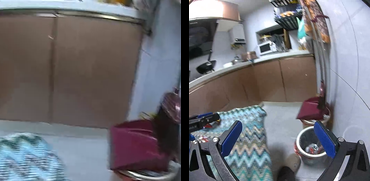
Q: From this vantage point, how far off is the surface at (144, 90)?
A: 40.1 inches
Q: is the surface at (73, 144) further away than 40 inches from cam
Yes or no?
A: yes
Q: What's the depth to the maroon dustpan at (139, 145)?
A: 31.0 inches
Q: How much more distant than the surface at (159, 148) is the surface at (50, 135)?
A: 21.1 inches
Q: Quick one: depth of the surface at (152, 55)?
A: 37.3 inches
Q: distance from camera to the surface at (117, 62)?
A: 44.8 inches
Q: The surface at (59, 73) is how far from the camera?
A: 45.4 inches
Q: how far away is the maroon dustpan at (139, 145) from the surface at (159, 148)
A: 3.3 inches
